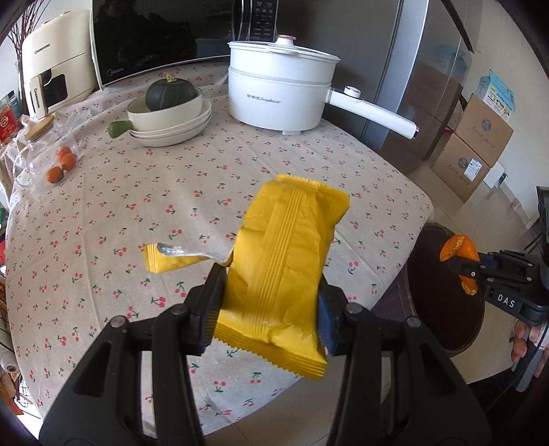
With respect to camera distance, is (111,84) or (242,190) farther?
(111,84)

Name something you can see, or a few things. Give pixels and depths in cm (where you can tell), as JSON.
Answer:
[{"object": "bin", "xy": [443, 292]}, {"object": "peel", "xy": [460, 254]}, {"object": "yellow snack wrapper", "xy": [285, 254], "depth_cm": 10.4}]

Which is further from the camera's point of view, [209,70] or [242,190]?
[209,70]

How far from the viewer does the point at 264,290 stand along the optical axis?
0.322ft

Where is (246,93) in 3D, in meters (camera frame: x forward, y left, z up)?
(0.343, 0.035, 0.227)

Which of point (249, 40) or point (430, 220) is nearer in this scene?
point (430, 220)

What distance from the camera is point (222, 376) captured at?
140 mm

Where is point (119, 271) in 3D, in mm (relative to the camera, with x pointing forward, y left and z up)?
(196, 168, -64)

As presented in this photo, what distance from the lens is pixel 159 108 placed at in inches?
12.04

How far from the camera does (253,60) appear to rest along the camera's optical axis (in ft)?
0.961

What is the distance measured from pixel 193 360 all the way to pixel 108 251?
0.544 ft

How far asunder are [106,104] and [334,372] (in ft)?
2.765

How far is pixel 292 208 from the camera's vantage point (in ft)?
0.386

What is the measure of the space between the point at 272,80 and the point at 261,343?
36.8 cm

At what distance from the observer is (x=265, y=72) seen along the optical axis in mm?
302

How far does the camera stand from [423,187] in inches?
33.35

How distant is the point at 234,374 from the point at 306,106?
0.418 m

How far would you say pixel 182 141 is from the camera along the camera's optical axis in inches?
13.47
